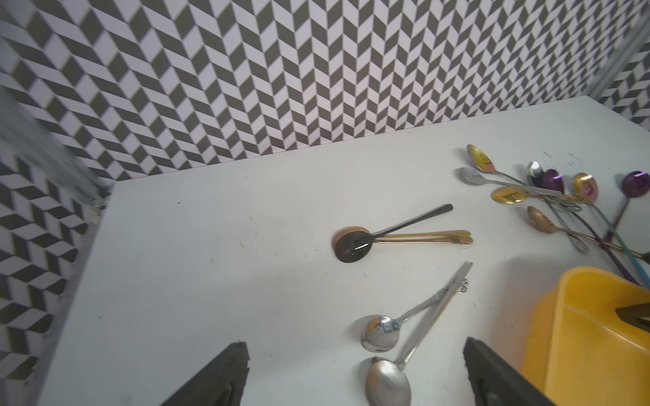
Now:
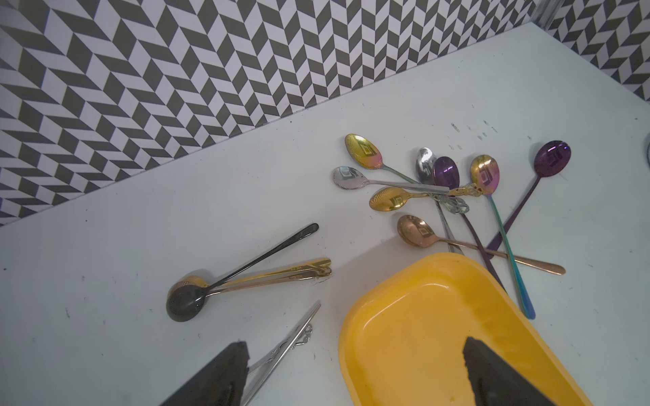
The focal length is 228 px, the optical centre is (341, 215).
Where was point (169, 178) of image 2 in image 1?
[308, 158]
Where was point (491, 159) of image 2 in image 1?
[590, 176]
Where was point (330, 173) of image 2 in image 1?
[453, 171]
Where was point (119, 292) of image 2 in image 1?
[282, 234]
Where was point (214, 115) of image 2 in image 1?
[355, 115]
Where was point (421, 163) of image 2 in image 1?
[533, 171]
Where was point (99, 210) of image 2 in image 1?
[251, 173]
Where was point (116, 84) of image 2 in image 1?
[311, 77]
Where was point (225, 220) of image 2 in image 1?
[366, 193]
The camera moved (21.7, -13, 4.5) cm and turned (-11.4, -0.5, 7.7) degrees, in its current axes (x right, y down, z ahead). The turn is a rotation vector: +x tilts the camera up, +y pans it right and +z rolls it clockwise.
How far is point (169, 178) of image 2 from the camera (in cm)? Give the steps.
Match in image 1: (308, 158)
Lens distortion: small
Without the rotation = (308, 158) rotated by (11.4, 0.5, -7.7) degrees = (297, 112)
Parallax in x = 297 − 169 = 128 px
Pixels from centre = 297 − 341 = -44 px
Depth = (focal length × move right − pixels from centre × move ahead) ÷ parallax = (228 × 21.7 − (-44) × 4.5) ÷ 128 = (4947.6 − (-198)) ÷ 128 = 5145.6 ÷ 128 = 40.2 cm
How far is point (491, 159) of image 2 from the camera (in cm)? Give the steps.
Match in image 1: (590, 176)
Lens distortion: small
Without the rotation = (590, 176) rotated by (11.4, 0.5, -7.7) degrees = (602, 89)
Parallax in x = 602 − 491 = 111 px
Pixels from centre = 602 − 341 = 261 px
Depth = (focal length × move right − pixels from centre × move ahead) ÷ parallax = (228 × 21.7 − 261 × 4.5) ÷ 111 = (4947.6 − 1174.5) ÷ 111 = 3773.1 ÷ 111 = 34.0 cm
